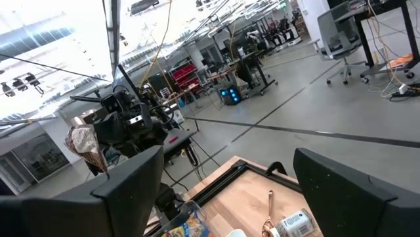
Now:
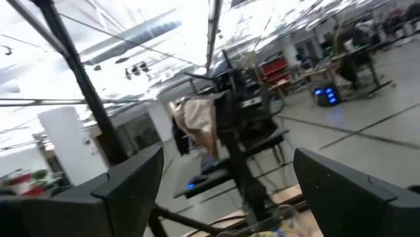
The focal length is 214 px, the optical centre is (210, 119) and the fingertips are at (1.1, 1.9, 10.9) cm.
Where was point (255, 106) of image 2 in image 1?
[140, 123]
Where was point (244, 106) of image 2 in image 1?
[131, 123]
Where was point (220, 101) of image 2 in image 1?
[109, 122]
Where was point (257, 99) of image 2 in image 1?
[139, 116]
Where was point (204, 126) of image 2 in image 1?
[91, 149]
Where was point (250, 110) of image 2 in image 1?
[137, 126]
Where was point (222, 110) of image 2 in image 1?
[112, 129]
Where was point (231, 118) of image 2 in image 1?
[121, 135]
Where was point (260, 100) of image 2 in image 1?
[141, 117]
